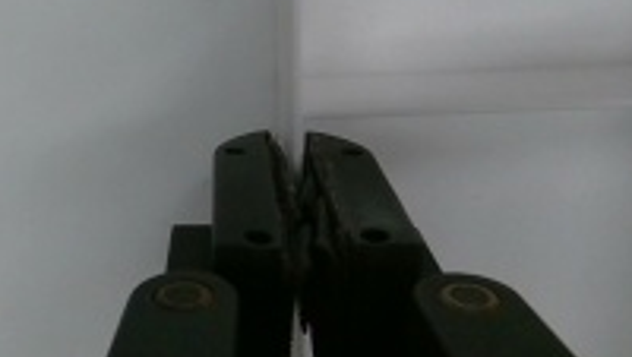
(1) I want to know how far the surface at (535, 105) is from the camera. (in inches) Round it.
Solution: 4in
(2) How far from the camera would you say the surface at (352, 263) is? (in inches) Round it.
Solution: 3in
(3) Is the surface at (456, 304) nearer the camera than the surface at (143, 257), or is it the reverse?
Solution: The surface at (456, 304)
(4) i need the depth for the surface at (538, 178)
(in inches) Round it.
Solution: 5in
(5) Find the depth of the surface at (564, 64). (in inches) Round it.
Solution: 5in
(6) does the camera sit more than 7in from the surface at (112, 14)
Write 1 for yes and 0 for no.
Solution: 0
